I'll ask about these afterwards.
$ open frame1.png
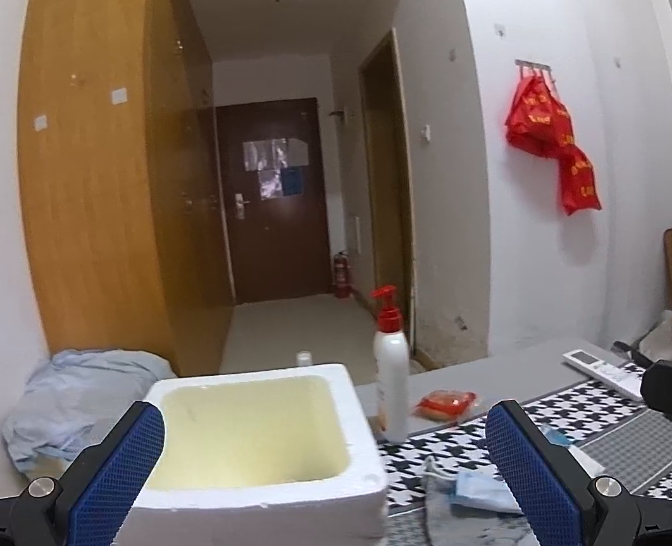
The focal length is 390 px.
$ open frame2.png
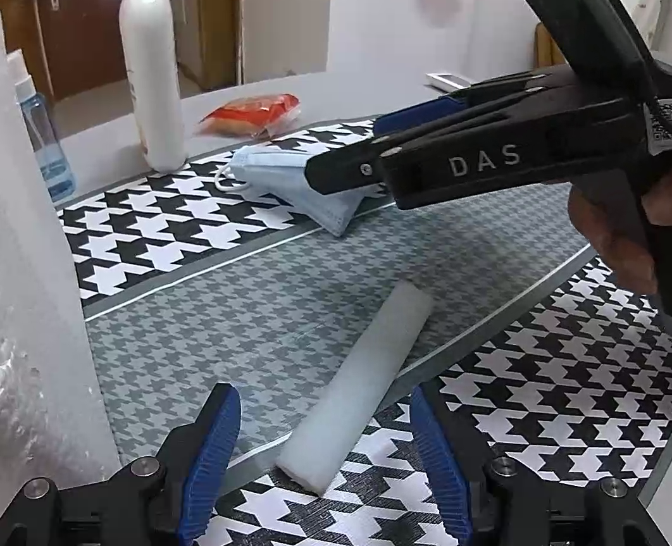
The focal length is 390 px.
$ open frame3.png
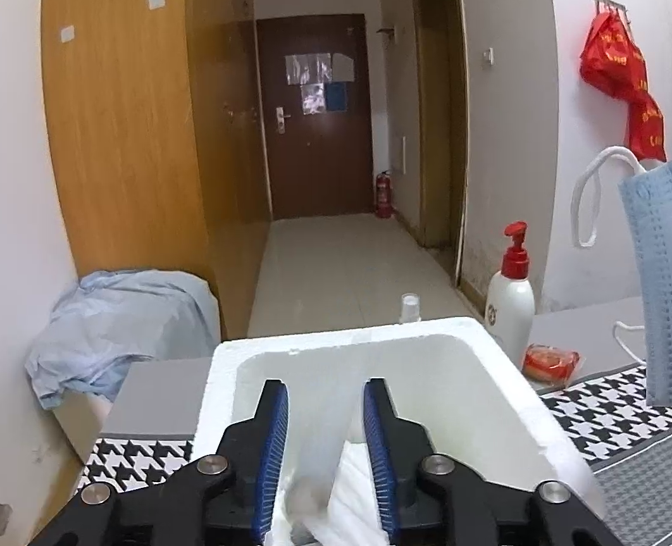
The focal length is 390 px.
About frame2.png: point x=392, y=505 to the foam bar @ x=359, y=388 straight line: 5.0 centimetres
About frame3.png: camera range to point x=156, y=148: 118.6 centimetres
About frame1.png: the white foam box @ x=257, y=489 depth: 19.0 centimetres
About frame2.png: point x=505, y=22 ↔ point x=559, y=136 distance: 206.0 centimetres
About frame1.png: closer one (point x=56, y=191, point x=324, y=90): point x=56, y=191
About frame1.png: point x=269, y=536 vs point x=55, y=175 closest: point x=269, y=536
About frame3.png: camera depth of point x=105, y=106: 109.7 centimetres
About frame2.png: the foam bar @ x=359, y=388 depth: 15.3 centimetres
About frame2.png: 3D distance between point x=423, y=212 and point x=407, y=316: 10.1 centimetres
